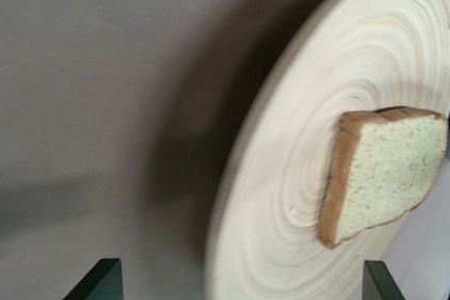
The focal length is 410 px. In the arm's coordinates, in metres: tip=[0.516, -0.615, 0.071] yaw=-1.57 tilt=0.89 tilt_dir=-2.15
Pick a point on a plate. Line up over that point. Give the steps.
Plate: at (275, 294)
Going straight down, the gripper lands at: (143, 203)
Error right in the image ≈ 0.070 m
Error up in the image ≈ -0.116 m
Image right, in the arm's axes = (cos(yaw), sin(yaw)) = (cos(-1.57), sin(-1.57)) = (0.001, -1.000)
Image up, in the arm's axes = (-sin(yaw), cos(yaw)) = (1.000, 0.001)
Move = error right × image right + error up × image up = 0.070 × (0.001, -1.000) + (-0.116) × (1.000, 0.001) = (-0.116, -0.070) m
Target = tip + move = (0.516, -0.615) + (-0.116, -0.070) = (0.400, -0.685) m
Length of the move = √((-0.116)² + (-0.070)²) = 0.135 m
Lined up before moving (within 0.02 m)? 0.135 ≥ 0.02, so no
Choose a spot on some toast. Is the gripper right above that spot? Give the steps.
Toast: at (386, 172)
Going straight down, the gripper lands at: (143, 203)
Error right in the image ≈ 0.200 m
Error up in the image ≈ -0.073 m (measured in the arm's xy plane; from this camera angle, the point appears above the landing spot)
Image right, in the arm's axes = (cos(yaw), sin(yaw)) = (cos(-1.57), sin(-1.57)) = (0.001, -1.000)
Image up, in the arm's axes = (-sin(yaw), cos(yaw)) = (1.000, 0.001)
Move = error right × image right + error up × image up = 0.200 × (0.001, -1.000) + (-0.073) × (1.000, 0.001) = (-0.073, -0.200) m
Target = tip + move = (0.516, -0.615) + (-0.073, -0.200) = (0.443, -0.815) m
Length of the move = √((-0.073)² + (-0.200)²) = 0.213 m
Lined up (within 0.02 m)? 0.213 ≥ 0.02, so no
